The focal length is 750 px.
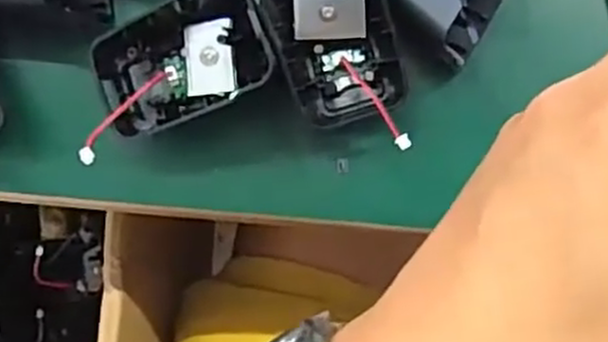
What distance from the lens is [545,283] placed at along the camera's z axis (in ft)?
0.450

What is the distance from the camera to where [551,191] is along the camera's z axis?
141 millimetres

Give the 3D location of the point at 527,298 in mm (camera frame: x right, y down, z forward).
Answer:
(42, 24, 138)

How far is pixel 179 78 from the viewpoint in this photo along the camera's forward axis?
11.72 inches

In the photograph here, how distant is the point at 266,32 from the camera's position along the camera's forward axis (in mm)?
275

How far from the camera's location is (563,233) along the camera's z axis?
0.450 ft

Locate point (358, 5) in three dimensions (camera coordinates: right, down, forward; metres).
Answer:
(0.022, -0.065, 0.286)

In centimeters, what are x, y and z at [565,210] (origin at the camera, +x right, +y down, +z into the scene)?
(5.0, 0.8, 13.8)

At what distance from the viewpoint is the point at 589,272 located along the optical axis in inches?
5.28

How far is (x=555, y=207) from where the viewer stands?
0.457 feet

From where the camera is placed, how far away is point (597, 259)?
0.440 ft

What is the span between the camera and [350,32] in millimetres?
289
